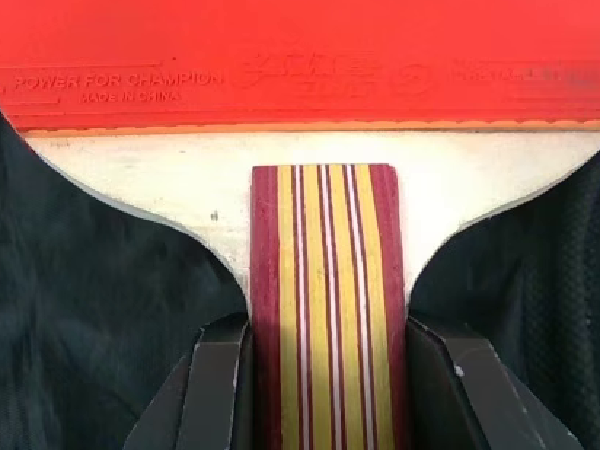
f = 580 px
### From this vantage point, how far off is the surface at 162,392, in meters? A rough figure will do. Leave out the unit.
0.07

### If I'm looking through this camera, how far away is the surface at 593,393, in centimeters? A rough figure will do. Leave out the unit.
11

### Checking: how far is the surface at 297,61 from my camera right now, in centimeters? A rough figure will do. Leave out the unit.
11

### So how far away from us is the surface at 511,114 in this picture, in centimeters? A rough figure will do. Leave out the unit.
11

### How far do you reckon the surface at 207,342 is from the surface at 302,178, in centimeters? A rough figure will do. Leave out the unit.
4

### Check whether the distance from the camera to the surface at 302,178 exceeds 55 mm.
Yes

